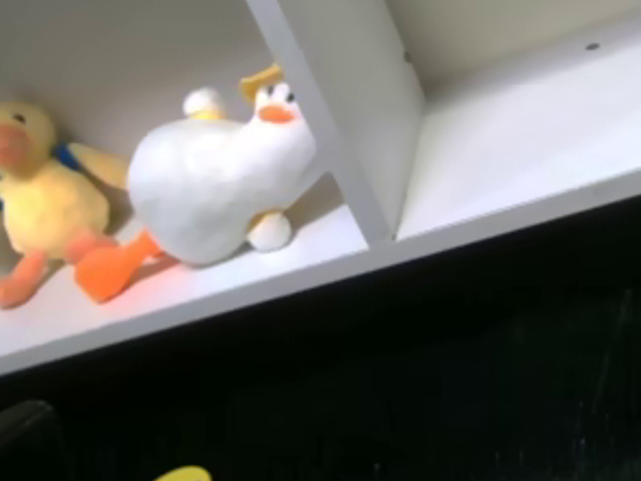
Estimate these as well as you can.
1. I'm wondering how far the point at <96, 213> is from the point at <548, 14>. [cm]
32.1
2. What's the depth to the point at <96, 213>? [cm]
48.5
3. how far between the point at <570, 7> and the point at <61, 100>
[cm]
34.6
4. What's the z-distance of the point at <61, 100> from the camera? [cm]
50.3
